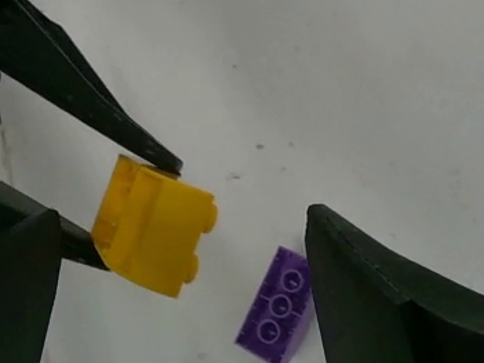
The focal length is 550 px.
If a level laser beam moves upward across the image from its bottom, which of the purple lego at column 277, row 320 or the yellow lego at column 152, row 220 does it cross first?

The purple lego

If someone named the wrong side of the yellow lego at column 152, row 220 for the purple lego at column 277, row 320 from the camera's view, which side would the error say: left or right?

Left

In image terms, which way, right or left, should the gripper shift to go from the yellow lego at column 152, row 220 over to the purple lego at column 277, row 320?

Right

Imagine walking toward the camera from a point far beyond both objects along its line of sight. Which would you reach second, the yellow lego at column 152, row 220 or the purple lego at column 277, row 320?

The yellow lego

With y growing downward, would a filter keeping objects whose y is greater than the y of the yellow lego at column 152, row 220 keep the purple lego at column 277, row 320?

Yes

